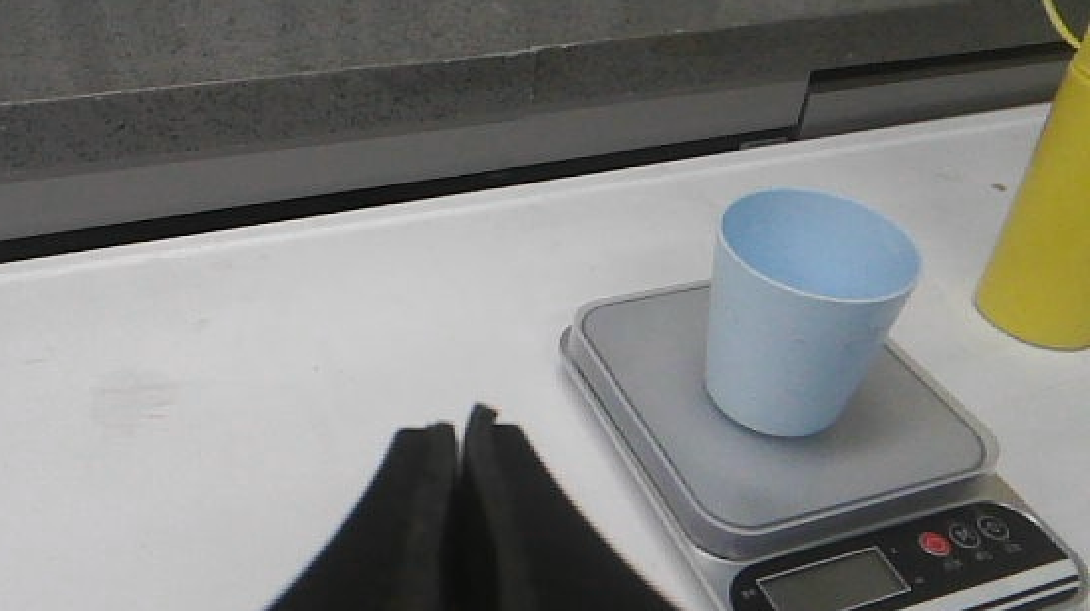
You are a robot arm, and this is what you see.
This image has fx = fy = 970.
If the image were rotated by two quarter turns, would the scale @ x=866, y=556 sit on the right or left?
Answer:
Left.
If this photo were flipped vertically, which side would the cup be on, left or right?
Answer:
Right.
